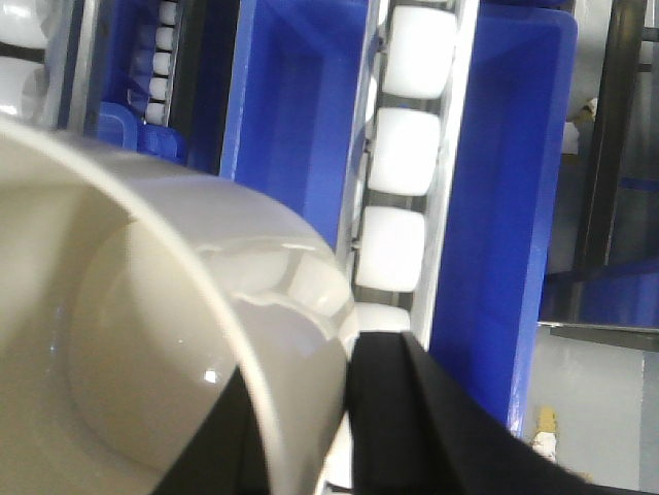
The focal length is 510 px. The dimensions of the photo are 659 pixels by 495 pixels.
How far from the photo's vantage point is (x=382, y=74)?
19.9 cm

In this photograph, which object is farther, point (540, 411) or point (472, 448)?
point (540, 411)

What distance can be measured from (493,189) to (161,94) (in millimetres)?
486

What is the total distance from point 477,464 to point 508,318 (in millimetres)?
553

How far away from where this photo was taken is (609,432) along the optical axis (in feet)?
2.81

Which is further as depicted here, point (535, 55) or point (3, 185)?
point (535, 55)

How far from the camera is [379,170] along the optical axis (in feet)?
0.64

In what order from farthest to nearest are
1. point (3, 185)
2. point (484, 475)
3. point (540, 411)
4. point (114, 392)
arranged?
point (540, 411)
point (114, 392)
point (3, 185)
point (484, 475)

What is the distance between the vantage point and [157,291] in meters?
0.16

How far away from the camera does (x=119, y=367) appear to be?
0.17m

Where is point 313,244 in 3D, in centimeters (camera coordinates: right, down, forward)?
(-0.4, 0.3, 12.0)

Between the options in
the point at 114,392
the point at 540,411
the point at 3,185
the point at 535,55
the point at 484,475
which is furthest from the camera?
the point at 540,411

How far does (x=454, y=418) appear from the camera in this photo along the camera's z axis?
0.08m

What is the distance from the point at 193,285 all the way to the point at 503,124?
54.2 centimetres

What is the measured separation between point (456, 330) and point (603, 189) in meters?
0.41

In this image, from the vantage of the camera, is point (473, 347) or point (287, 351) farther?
point (473, 347)

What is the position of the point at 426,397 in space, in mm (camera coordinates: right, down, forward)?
(17, 29, 90)

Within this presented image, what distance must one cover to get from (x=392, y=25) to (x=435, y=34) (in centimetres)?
1.7

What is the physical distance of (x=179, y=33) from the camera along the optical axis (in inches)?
28.98

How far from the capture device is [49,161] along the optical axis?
0.13 meters

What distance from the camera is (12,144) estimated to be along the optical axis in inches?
4.38

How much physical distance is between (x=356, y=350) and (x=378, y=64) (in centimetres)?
12.6

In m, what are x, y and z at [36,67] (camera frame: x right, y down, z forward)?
(-0.115, -0.064, 0.201)
